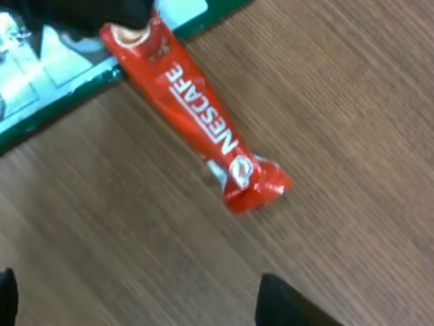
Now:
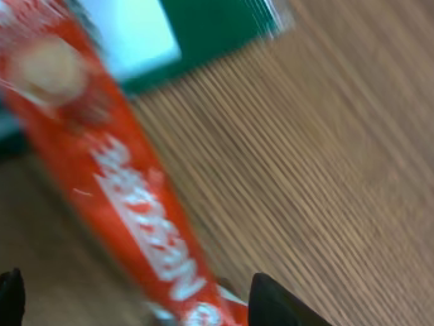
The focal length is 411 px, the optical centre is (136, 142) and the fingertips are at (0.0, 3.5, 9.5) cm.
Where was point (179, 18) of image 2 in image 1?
out of view
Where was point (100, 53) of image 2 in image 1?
[158, 13]
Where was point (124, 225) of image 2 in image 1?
[186, 112]
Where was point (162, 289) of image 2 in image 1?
[214, 148]
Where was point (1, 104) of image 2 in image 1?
[104, 51]
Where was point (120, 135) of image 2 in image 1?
[176, 60]
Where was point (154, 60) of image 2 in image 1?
[192, 14]
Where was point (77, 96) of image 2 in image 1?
[148, 40]
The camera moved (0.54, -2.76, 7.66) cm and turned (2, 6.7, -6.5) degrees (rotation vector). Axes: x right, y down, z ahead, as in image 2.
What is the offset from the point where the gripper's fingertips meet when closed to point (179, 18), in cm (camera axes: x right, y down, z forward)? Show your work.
Same point in image 1: out of view, so can't triangulate
Estimated depth ≈ 13.3 cm
Right of the camera = (x - centre x) · depth / focal length = (179 - 136) · 13.3 / 411 = 1.4 cm
Down from the camera = (y - centre y) · depth / focal length = (18 - 142) · 13.3 / 411 = -4.0 cm
From the fingertips = (right, down, depth) - fingertips = (1.4, -4.0, 13.3) - (0.0, 3.5, 9.5) = (1.4, -7.5, 3.8) cm
Between the fingers? no
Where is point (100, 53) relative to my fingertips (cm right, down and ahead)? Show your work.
Same point in image 1: (158, 13)
Lens distortion: small
Without the rotation = (158, 13) rotated by (-2, -6.7, 6.5) degrees = (124, 29)
Shift in x = 124 - 100 = 24 px
Pixels from centre = 124 - 136 = -12 px
Depth = (focal length · move right - pixels from centre · move ahead) / shift = (411 · 0.54 - (-12) · 7.66) / 24 = (221.94 - (-91.92)) / 24 = 313.86 / 24 = 13.1 cm
Right of the camera = (x - centre x) · depth / focal length = (100 - 136) · 13.1 / 411 = -1.1 cm
Down from the camera = (y - centre y) · depth / focal length = (53 - 142) · 13.1 / 411 = -2.8 cm
From the fingertips = (right, down, depth) - fingertips = (-1.1, -2.8, 13.1) - (0.0, 3.5, 9.5) = (-1.1, -6.3, 3.6) cm
Between the fingers? no
